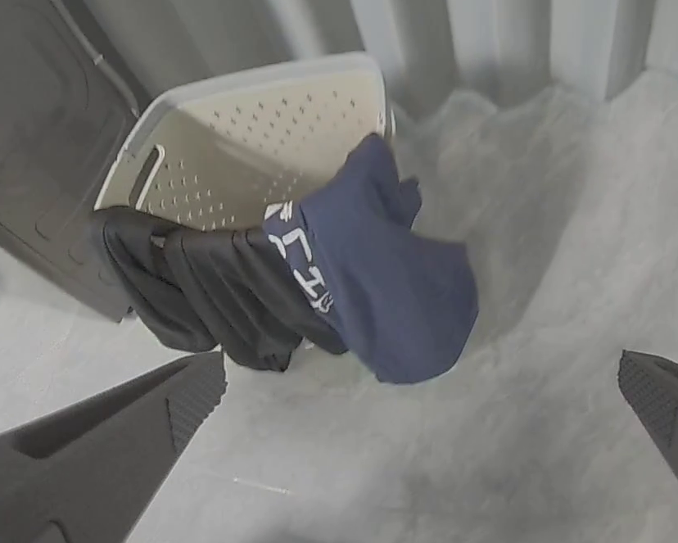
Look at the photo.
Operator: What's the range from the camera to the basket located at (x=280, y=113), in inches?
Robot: It's 24.3 in away.
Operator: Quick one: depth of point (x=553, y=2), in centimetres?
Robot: Estimated at 61.9 cm.
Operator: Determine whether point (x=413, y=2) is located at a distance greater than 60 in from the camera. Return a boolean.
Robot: False
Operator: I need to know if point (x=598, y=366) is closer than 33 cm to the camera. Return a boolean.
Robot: False
